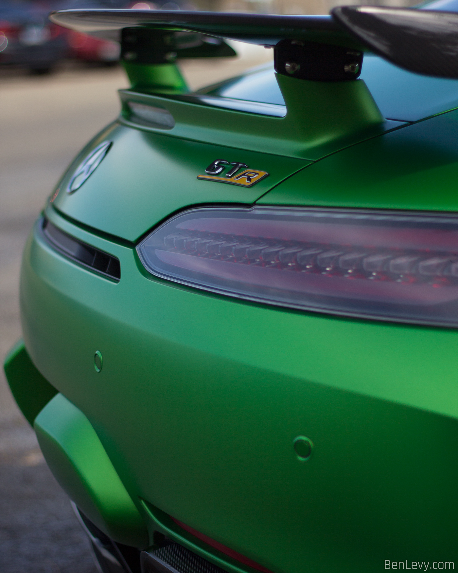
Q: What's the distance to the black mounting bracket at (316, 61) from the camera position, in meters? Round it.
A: 1.40 meters
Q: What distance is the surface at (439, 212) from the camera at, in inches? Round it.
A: 49 inches
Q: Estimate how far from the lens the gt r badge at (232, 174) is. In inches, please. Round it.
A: 57 inches
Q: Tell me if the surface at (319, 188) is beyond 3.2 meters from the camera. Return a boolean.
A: false
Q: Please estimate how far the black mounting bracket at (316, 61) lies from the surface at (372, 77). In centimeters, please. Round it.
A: 41 centimeters
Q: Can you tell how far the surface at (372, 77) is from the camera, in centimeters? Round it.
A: 178 centimeters
